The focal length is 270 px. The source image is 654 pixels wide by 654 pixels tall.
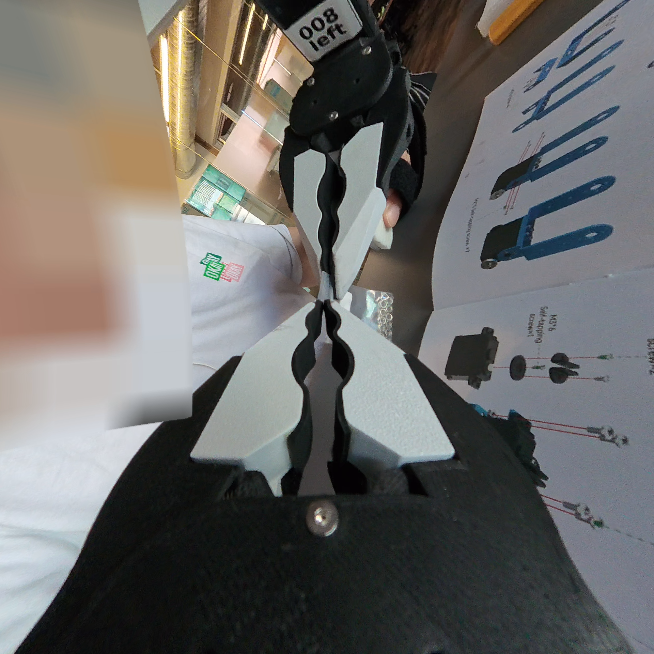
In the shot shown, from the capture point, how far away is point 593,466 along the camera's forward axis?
84 millimetres

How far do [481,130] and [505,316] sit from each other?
0.177m

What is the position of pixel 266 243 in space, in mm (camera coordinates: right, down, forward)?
(-87, -120, 394)

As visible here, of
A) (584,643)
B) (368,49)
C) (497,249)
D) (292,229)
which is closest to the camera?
(584,643)

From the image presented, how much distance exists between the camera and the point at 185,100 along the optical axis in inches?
145.96

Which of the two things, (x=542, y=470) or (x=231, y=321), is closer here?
(x=542, y=470)

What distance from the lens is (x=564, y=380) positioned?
99mm

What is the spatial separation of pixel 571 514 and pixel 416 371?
6.3 centimetres

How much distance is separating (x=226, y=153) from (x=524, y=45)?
2663mm

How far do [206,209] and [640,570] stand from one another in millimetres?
3547

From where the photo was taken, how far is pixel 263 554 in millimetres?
46

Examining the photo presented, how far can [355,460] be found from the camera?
0.239ft

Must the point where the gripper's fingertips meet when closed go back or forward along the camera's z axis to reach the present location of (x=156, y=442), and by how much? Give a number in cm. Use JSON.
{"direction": "back", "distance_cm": 8.6}

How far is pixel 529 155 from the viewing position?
152mm

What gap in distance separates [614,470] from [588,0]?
294 mm

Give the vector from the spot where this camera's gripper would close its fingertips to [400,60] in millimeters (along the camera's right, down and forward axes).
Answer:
(47, -152, 17)

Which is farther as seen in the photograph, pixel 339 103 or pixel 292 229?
pixel 292 229

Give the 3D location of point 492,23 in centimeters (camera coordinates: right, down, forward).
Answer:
(15.1, -27.7, 25.0)

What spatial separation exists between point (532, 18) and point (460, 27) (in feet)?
0.625

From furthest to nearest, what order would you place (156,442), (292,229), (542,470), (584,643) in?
(292,229), (542,470), (156,442), (584,643)

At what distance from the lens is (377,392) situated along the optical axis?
0.082 metres

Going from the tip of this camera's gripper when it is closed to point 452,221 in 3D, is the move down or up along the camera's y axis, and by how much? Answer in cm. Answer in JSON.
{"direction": "up", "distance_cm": 5.6}

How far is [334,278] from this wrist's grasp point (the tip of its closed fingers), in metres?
0.019

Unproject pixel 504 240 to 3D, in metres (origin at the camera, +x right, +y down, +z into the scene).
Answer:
(0.091, -0.044, 0.140)

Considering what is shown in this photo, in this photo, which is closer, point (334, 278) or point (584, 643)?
point (584, 643)

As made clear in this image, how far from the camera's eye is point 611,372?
0.090 meters

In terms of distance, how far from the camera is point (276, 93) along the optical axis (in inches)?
100.15
